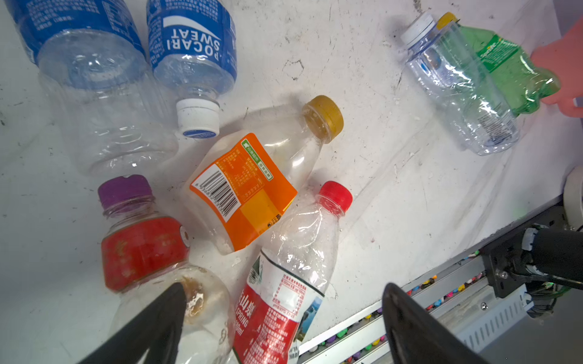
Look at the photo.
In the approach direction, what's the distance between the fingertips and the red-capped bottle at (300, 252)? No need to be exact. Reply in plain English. For the fingertips to be even with the red-capped bottle at (300, 252), the arm must advance 6 centimeters.
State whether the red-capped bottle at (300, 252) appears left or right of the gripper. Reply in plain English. To bring the tool in line with the red-capped bottle at (300, 252), nudge it right.
